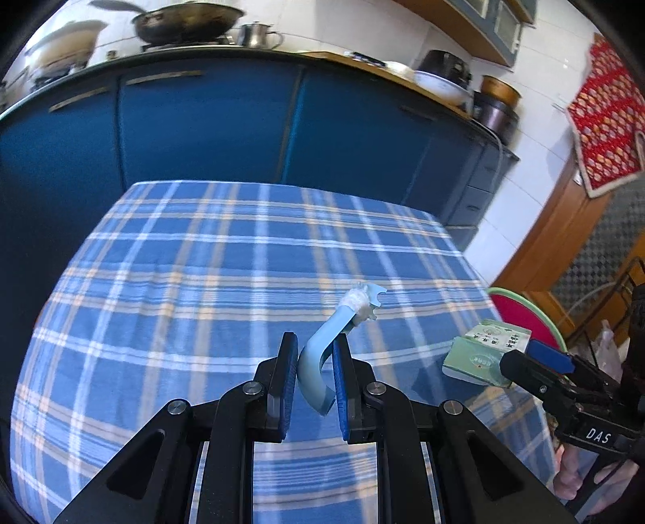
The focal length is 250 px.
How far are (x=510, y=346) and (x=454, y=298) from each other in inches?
5.72

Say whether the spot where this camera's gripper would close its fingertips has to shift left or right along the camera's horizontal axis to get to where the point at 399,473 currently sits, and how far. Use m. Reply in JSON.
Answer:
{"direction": "right", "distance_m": 0.019}

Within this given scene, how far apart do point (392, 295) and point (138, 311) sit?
25.7cm

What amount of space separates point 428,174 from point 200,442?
945 millimetres

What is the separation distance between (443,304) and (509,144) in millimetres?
1259

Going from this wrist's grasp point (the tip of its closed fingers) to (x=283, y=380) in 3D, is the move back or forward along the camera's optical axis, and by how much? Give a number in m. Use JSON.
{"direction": "back", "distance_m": 0.051}

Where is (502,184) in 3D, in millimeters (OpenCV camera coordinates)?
(1055, -514, 1046)

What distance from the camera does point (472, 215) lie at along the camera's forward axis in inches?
44.80

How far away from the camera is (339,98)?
474mm

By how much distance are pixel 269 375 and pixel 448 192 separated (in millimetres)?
1078

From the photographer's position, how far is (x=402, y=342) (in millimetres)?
220

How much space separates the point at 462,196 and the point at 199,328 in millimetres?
1182

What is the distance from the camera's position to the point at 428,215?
446 millimetres

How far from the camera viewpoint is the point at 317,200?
1.252 ft

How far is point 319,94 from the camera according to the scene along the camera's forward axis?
17.76 inches

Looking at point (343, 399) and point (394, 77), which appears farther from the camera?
point (394, 77)

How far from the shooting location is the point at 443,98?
575 mm

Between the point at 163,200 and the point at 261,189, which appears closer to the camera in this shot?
the point at 163,200

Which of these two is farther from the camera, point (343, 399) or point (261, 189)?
point (261, 189)

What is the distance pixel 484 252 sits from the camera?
4.142 feet

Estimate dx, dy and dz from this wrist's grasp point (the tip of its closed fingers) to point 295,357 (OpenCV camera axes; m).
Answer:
(-0.009, 0.002, -0.024)

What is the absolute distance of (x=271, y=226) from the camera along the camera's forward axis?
1.008 ft

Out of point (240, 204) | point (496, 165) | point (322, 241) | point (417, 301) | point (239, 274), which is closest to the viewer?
point (239, 274)

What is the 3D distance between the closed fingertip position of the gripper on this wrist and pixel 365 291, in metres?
0.037

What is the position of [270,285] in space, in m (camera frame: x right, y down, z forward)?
(-0.045, 0.010, 0.239)

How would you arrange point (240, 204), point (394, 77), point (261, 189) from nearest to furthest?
point (240, 204)
point (261, 189)
point (394, 77)

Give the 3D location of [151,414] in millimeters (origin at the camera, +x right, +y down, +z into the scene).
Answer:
(-118, 99, 128)
